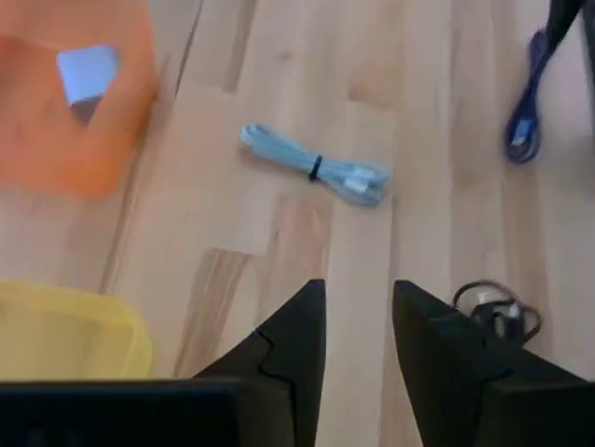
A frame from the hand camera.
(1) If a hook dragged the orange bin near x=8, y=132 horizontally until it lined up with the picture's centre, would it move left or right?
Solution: right
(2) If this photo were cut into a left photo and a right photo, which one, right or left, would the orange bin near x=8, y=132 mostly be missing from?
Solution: right
